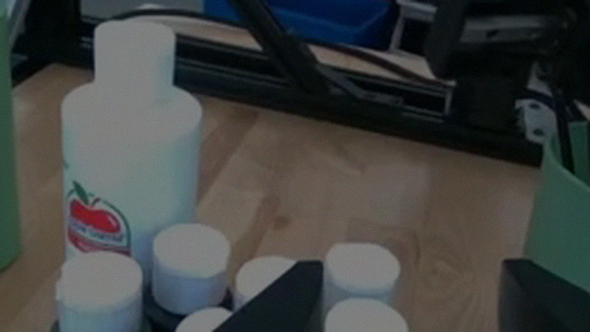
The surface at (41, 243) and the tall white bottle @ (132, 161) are 18.2 centimetres apart.
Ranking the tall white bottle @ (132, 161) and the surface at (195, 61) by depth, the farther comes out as the surface at (195, 61).
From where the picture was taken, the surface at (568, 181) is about 29.6 centimetres away.
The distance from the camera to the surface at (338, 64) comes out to 68.2 centimetres.
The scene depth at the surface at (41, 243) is 41.1 centimetres.
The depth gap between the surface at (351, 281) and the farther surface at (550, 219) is 5.8 centimetres.
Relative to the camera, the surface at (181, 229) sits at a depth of 26.4 centimetres.
